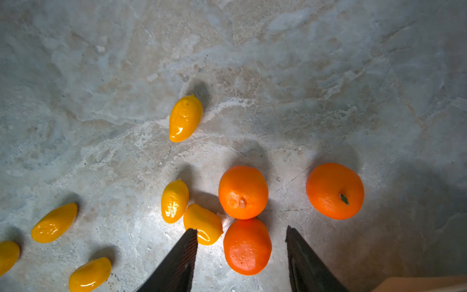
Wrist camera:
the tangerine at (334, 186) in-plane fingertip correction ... 7.4 centimeters to the right; 0.4 centimeters up
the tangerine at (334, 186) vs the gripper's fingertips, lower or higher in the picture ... higher
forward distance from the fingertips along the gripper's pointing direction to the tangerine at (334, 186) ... 3.8 centimeters
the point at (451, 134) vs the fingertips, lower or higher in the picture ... higher
